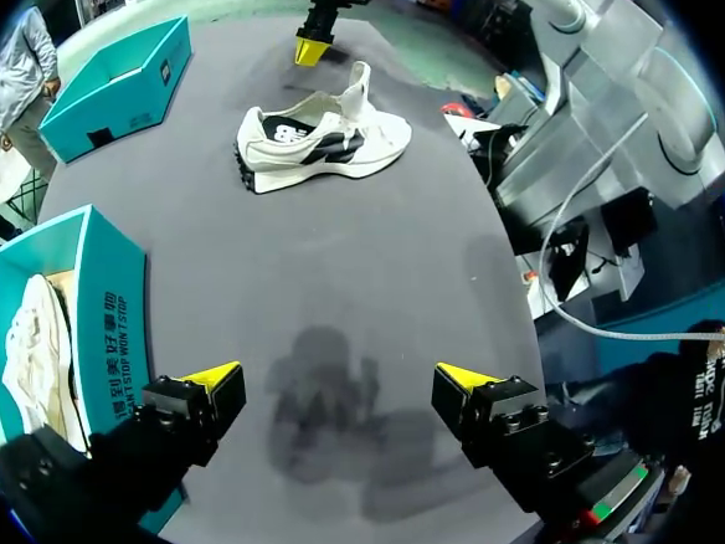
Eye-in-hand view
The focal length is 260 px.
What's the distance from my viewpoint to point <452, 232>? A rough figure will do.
0.42m
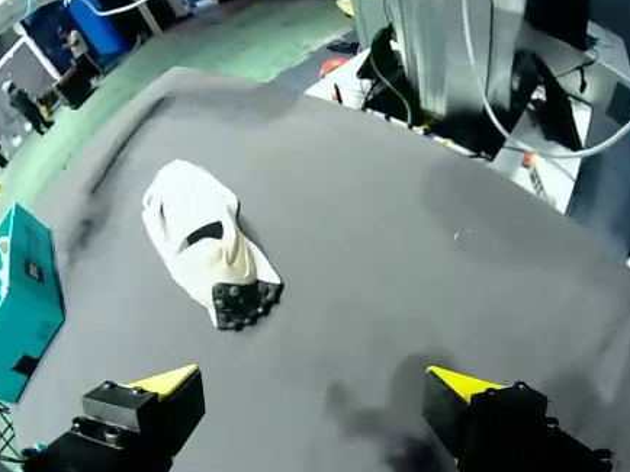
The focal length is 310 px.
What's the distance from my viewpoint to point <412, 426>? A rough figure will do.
0.24m
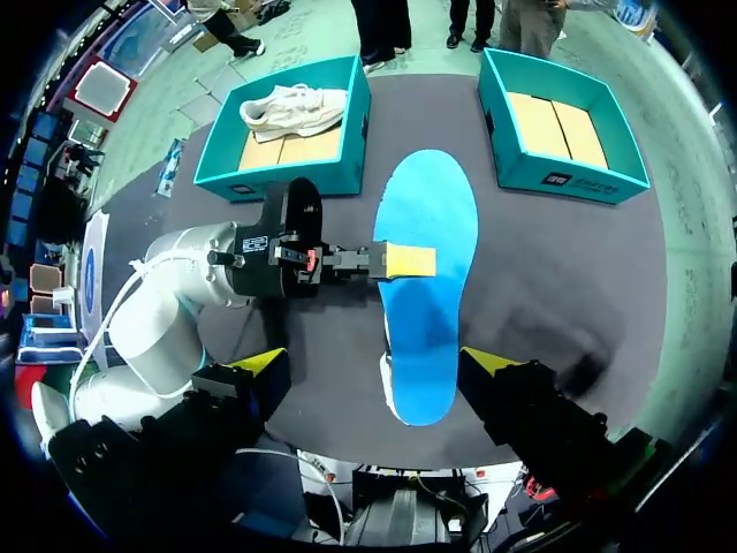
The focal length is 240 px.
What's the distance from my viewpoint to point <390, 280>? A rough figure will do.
0.19m
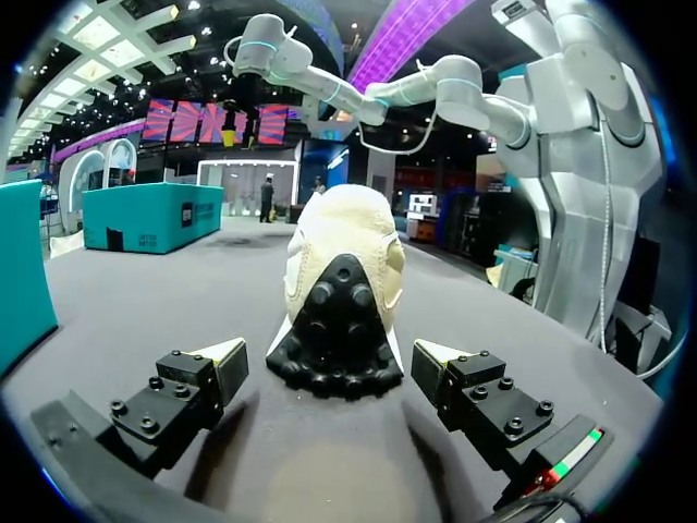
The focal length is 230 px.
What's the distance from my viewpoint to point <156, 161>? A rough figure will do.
3.85m
